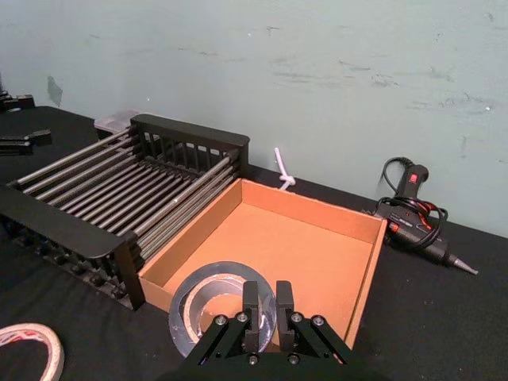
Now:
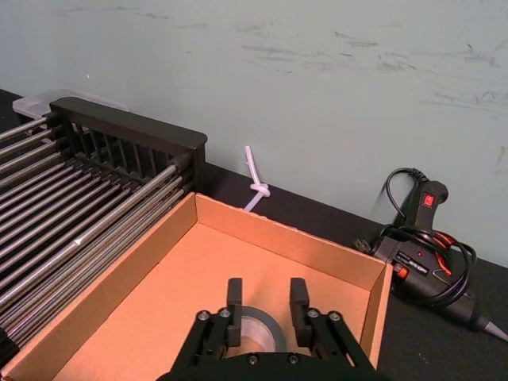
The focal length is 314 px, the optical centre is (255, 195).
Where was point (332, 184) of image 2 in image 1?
[343, 173]
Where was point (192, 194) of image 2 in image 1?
[239, 179]
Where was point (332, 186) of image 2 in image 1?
[343, 174]
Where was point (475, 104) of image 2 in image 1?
[441, 107]
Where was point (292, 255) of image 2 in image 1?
[314, 222]
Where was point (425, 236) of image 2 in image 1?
[411, 201]
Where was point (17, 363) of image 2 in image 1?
[146, 269]
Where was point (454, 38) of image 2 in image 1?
[421, 63]
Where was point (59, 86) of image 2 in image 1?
[123, 107]
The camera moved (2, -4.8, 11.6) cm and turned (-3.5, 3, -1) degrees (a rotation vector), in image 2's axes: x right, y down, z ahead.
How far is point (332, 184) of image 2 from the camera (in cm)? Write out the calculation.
Match in image 1: (343, 173)
Lens distortion: small
Without the rotation = (343, 173) rotated by (3.5, -3, 1) degrees = (327, 155)
Parallax in y = 155 - 184 = -29 px
Pixels from centre = 155 - 195 = -40 px
Depth = (focal length * move down - pixels from centre * move ahead) / parallax = (314 * (-4.8) - (-40) * 11.6) / (-29) = (-1507.2 - (-464)) / (-29) = -1043.2 / (-29) = 36.0 cm
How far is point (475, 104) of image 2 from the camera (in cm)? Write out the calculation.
Match in image 1: (441, 107)
Lens distortion: small
Without the rotation = (441, 107) rotated by (3.5, -3, 1) degrees = (424, 92)
Parallax in x = 424 - 475 = -51 px
Pixels from centre = 424 - 255 = 169 px
Depth = (focal length * move right - pixels from centre * move ahead) / parallax = (314 * 2 - 169 * 11.6) / (-51) = (628 - 1960.4) / (-51) = -1332.4 / (-51) = 26.1 cm
